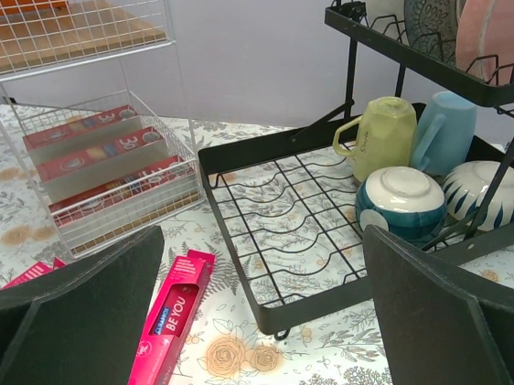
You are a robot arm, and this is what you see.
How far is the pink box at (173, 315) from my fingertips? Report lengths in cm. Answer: Around 27.2 cm.
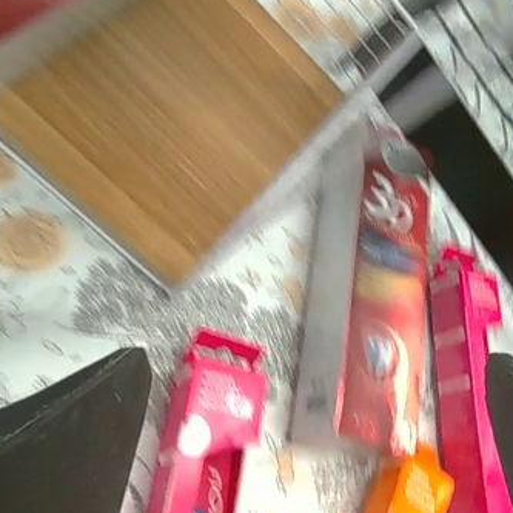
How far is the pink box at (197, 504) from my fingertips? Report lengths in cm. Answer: Around 13.6 cm.
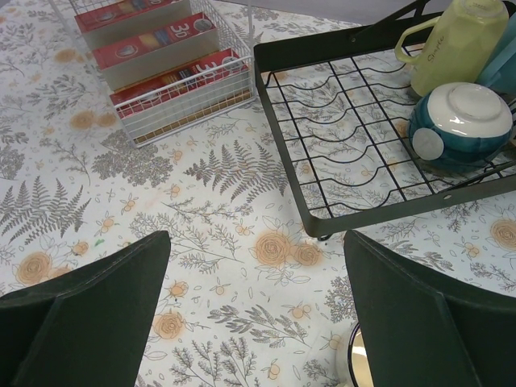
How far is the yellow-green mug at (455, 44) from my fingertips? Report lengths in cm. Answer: Around 38.6 cm.
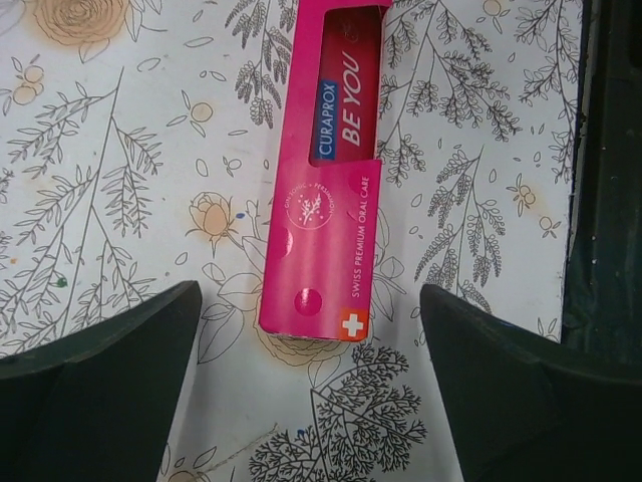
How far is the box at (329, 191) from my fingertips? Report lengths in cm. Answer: Around 4.1 cm.
